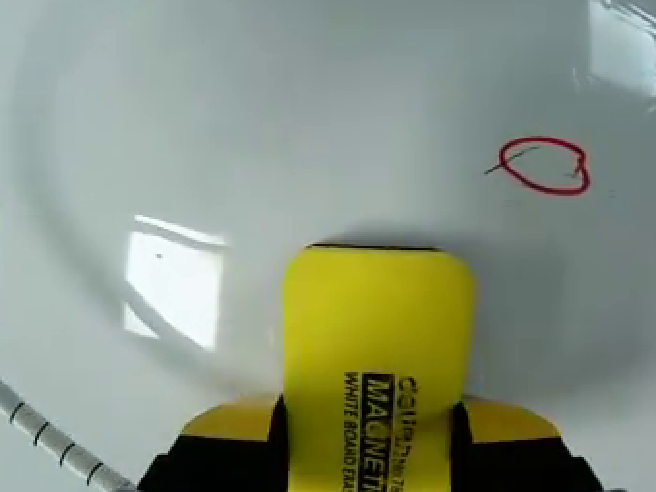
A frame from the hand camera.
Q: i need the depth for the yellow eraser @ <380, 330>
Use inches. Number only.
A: 3.8
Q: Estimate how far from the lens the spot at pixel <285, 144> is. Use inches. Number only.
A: 5.0
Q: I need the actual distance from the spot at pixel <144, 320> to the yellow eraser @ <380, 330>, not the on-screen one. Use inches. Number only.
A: 3.4
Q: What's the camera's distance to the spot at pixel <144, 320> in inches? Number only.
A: 5.3
